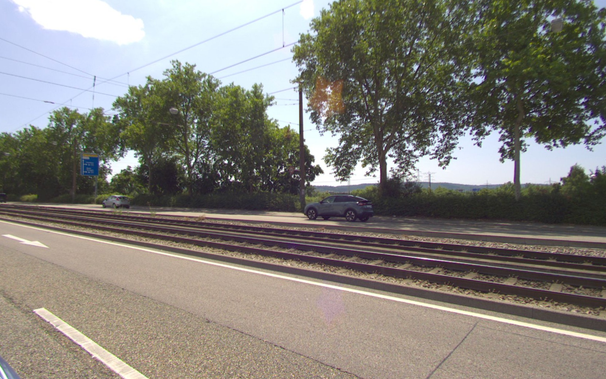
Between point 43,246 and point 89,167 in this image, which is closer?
point 43,246

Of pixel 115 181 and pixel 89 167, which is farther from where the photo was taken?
pixel 115 181

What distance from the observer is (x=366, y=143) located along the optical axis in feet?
103

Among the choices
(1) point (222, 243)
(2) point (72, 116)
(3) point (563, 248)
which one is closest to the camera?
(3) point (563, 248)

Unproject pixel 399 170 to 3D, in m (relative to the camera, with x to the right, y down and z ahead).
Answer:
(8.03, -1.51, 30.69)

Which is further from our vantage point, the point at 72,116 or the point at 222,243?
the point at 72,116

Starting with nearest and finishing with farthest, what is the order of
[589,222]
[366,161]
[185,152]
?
[589,222]
[366,161]
[185,152]

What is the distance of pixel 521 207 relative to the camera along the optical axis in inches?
871

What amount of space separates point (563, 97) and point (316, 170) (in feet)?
91.0

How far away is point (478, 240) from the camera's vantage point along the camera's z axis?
11.5m

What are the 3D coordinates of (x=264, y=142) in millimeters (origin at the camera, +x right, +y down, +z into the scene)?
(-4049, -4864, 38028)

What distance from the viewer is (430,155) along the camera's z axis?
2668cm

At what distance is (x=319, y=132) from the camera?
102 feet

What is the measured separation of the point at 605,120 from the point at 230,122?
2832cm

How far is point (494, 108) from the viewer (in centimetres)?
2210

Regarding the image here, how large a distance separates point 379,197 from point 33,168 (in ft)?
240

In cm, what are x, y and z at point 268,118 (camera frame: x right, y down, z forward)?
(-372, -755, 3944)

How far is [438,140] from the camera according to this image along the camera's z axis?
2685 centimetres

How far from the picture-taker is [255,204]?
34.9 meters

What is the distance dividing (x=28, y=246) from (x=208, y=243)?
5.39 metres

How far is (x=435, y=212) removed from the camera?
972 inches

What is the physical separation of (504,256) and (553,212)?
15.6 m

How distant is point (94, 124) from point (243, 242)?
65.3 meters
